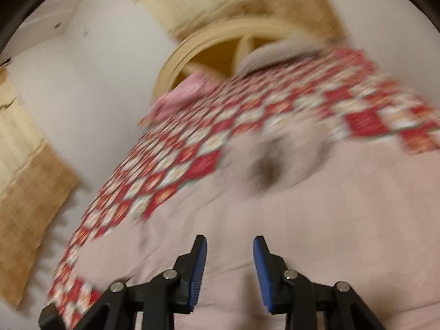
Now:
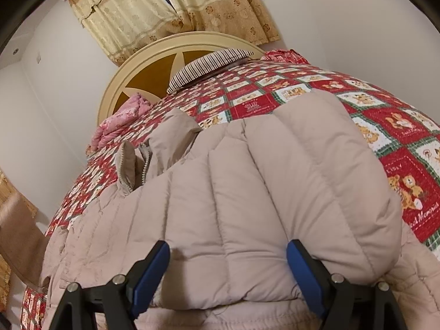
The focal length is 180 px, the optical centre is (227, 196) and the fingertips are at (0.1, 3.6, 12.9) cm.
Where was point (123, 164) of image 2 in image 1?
[254, 164]
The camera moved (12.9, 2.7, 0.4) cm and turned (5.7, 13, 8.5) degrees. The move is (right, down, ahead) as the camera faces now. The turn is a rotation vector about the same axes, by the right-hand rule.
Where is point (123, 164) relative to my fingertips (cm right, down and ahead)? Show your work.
Match in image 1: (254, 164)
Lens distortion: too large to triangulate
Depth by eye ~ 23.7 cm
Right of the camera ~ -15.8 cm
Down from the camera ~ -4.8 cm
From the fingertips = (right, down, depth) - fingertips = (-15.8, -4.8, 23.7) - (0.1, 3.6, 12.9) = (-15.9, -8.4, 10.8) cm
Would closing now pinch that exact spot? no
